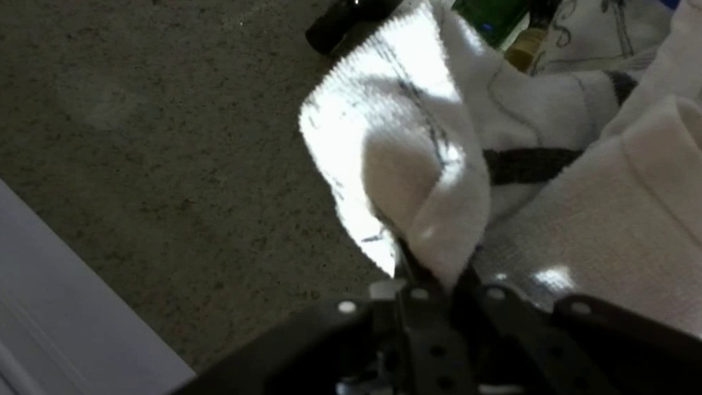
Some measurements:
[request] I'd like the distance from the camera to the spot at pixel (x=28, y=89). Answer in centimetres. Tell me briefly.
[reply] About 57.7 cm from the camera.
[request] What is the distance between the camera and the spot at pixel (x=415, y=142), in centimetres? Tell me briefly.
[reply] Approximately 15.0 cm.
[request] What's the z-distance of the white towel at (x=403, y=123) from the camera, in centimetres? Tell me briefly.
[reply] Depth: 15.2 cm.
[request] how far past the spot at pixel (x=420, y=182) is the spot at pixel (x=157, y=257), depth-wise
Answer in centimetres. Tell me briefly.
[reply] Just about 33.0 cm.
[request] Distance from the spot at pixel (x=28, y=89) to the white towel at (x=403, y=123), in centimetres? Tell me briefly.
[reply] ~58.0 cm
[request] Which sits closer to the camera, the spot at pixel (x=524, y=305) or the spot at pixel (x=12, y=205), in this frame? Tell me briefly.
[reply] It looks like the spot at pixel (x=524, y=305) is nearer.
[request] how far away is the spot at pixel (x=415, y=142) from the spot at pixel (x=12, y=205)
Answer in centimetres. Tell me briefly.
[reply] About 51.7 cm.
